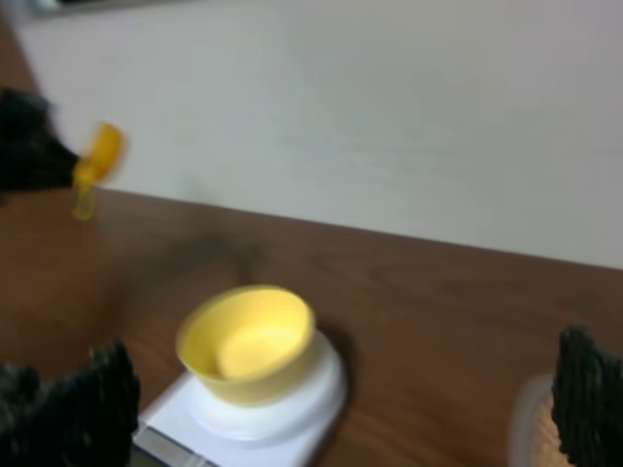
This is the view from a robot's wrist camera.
**Question:** Using clock directions with 12 straight ahead, is the bright yellow scoop @ (95, 167) nearer 3 o'clock or 9 o'clock for someone in front of the camera facing it?
**Answer:** 3 o'clock

**Question:** A person stands in front of the camera, facing it. Which of their hands, left or right, is farther from the bright yellow scoop @ (95, 167)?
**Answer:** Left

